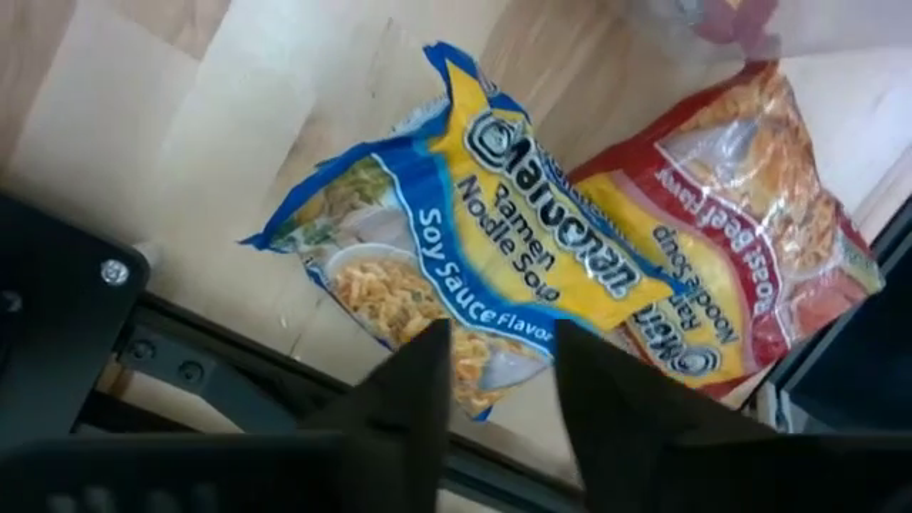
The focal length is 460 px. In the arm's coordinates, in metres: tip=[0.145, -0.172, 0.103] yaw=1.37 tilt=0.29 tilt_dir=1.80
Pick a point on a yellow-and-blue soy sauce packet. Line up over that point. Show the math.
Yellow-and-blue soy sauce packet: pixel (456, 264)
Where the gripper would land: (459, 291)
Offset right in the picture ≈ -0.001 m
Offset up in the picture ≈ 0.009 m
Picture right, in the arm's axes = (cos(yaw), sin(yaw)) = (cos(1.37), sin(1.37)) = (0.199, 0.980)
Picture up, in the arm's axes = (-sin(yaw), cos(yaw)) = (-0.980, 0.199)
Move = offset right × picture right + offset up × picture up = -0.001 × (0.199, 0.980) + 0.009 × (-0.980, 0.199) = (-0.009, 0.001) m
New position = tip + move = (0.145, -0.172) + (-0.009, 0.001) = (0.136, -0.171) m
Length of the move = √((-0.009)² + 0.001²) = 0.009 m
Lined up to begin with (within 0.02 m)? 0.009 < 0.02, so yes
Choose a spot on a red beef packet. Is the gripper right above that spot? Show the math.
Red beef packet: pixel (727, 271)
Where the gripper would land: (459, 291)
Offset right in the picture ≈ 0.096 m
Offset up in the picture ≈ 0.002 m
Picture right, in the arm's axes = (cos(yaw), sin(yaw)) = (cos(1.37), sin(1.37)) = (0.199, 0.980)
Picture up, in the arm's axes = (-sin(yaw), cos(yaw)) = (-0.980, 0.199)
Move = offset right × picture right + offset up × picture up = 0.096 × (0.199, 0.980) + 0.002 × (-0.980, 0.199) = (0.017, 0.094) m
New position = tip + move = (0.145, -0.172) + (0.017, 0.094) = (0.162, -0.078) m
Length of the move = √(0.017² + 0.094²) = 0.096 m
Lined up (within 0.02 m)? 0.096 ≥ 0.02, so no
